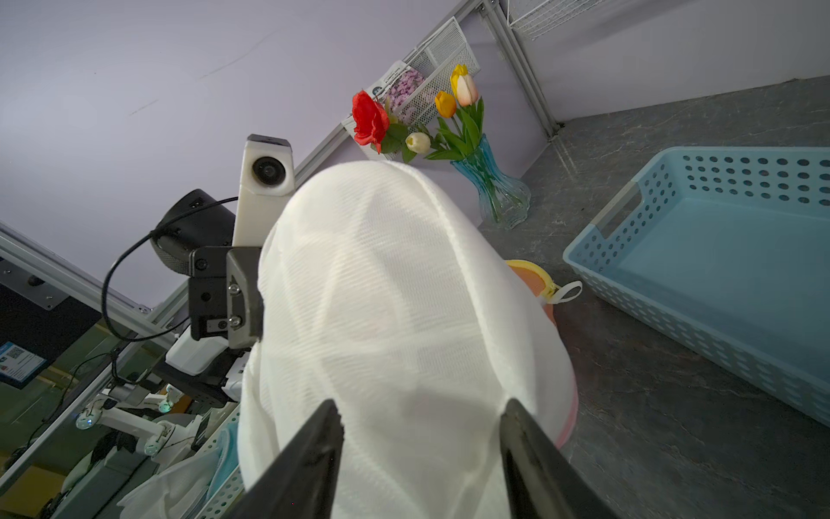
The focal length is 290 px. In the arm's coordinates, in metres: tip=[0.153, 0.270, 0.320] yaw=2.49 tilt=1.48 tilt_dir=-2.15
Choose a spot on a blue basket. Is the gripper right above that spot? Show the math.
Blue basket: at (713, 262)
Spot straight below the gripper: (465, 453)
Offset right in the image ≈ 0.215 m
Offset up in the image ≈ 0.239 m
Image right, in the arm's axes = (cos(yaw), sin(yaw)) = (cos(2.49), sin(2.49)) = (-0.795, 0.606)
Image up, in the arm's axes = (-sin(yaw), cos(yaw)) = (-0.606, -0.795)
Move = offset right × image right + offset up × image up = 0.215 × (-0.795, 0.606) + 0.239 × (-0.606, -0.795) = (-0.316, -0.060) m
Goal = tip + move = (0.153, 0.270) + (-0.316, -0.060) = (-0.163, 0.210) m
Distance to move = √((-0.316)² + (-0.060)²) = 0.322 m
Lined up (within 0.02 m)? 0.322 ≥ 0.02, so no
